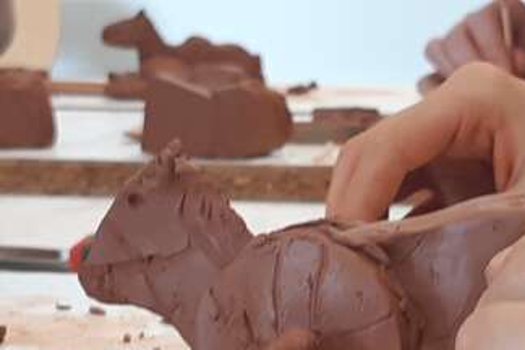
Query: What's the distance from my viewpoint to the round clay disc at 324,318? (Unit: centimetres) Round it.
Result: ~65 cm.
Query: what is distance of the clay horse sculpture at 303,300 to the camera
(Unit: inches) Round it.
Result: ~26 in.
